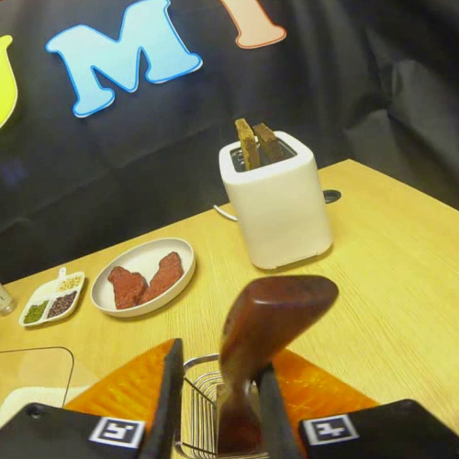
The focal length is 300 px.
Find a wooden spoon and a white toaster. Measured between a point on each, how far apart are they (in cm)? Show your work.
Wooden spoon: at (268, 319), depth ≈ 8.5 cm
White toaster: at (277, 200), depth ≈ 34.1 cm
Offset across the image ≈ 8.3 cm
Depth offset = 34.1 - 8.5 = 25.6 cm
Total distance = sqrt(offset across the image^2 + depth offset^2) = sqrt(8.3^2 + 25.6^2) = 26.9 cm
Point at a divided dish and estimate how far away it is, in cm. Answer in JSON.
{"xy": [52, 301], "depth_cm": 51.7}
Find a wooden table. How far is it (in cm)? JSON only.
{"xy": [452, 314], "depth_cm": 21.2}
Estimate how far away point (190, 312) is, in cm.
38.6
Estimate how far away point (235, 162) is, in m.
0.427
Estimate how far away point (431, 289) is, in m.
0.253
